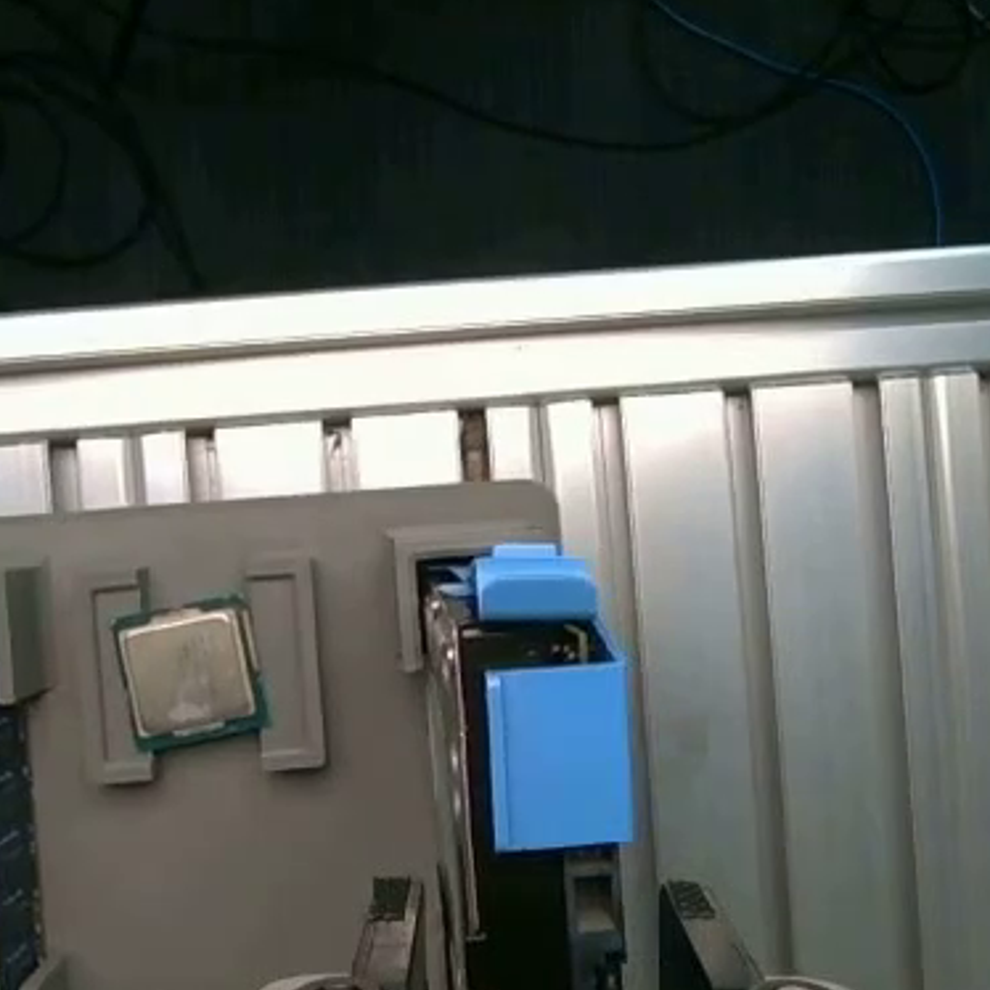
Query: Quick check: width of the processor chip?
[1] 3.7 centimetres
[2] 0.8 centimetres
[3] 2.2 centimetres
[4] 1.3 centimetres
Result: [1]
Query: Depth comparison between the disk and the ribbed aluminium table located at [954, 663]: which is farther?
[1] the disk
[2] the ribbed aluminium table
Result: [2]
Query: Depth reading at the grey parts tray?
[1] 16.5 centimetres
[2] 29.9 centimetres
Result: [2]
